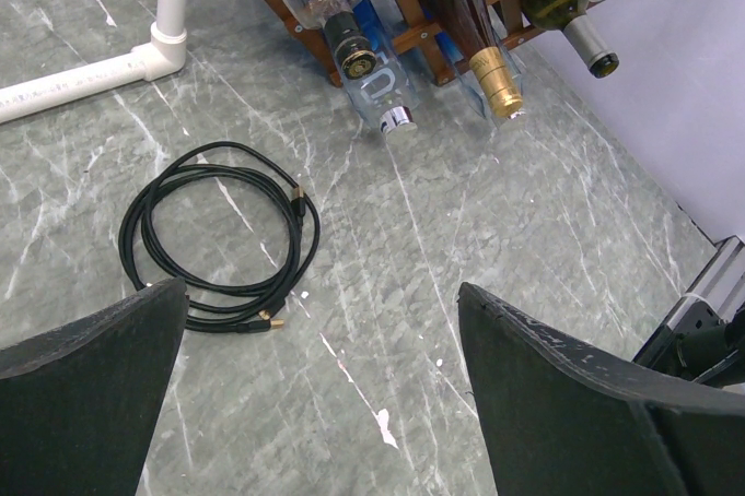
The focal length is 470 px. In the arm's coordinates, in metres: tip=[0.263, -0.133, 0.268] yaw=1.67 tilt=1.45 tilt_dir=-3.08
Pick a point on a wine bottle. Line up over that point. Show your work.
Wine bottle: at (455, 4)
Spot straight below the gripper: (222, 426)
Offset right in the picture ≈ 0.153 m
Offset up in the picture ≈ 0.374 m
Picture right, in the arm's axes = (cos(yaw), sin(yaw)) = (cos(1.67), sin(1.67)) = (-0.099, 0.995)
Picture up, in the arm's axes = (-sin(yaw), cos(yaw)) = (-0.995, -0.099)
Move = offset right * picture right + offset up * picture up = 0.153 * (-0.099, 0.995) + 0.374 * (-0.995, -0.099) = (-0.387, 0.115) m
Goal = tip + move = (0.263, -0.133) + (-0.387, 0.115) = (-0.124, -0.018) m
Length of the move = sqrt((-0.387)^2 + 0.115^2) = 0.404 m
Lined up before the move (within 0.02 m)? 0.404 >= 0.02, so no
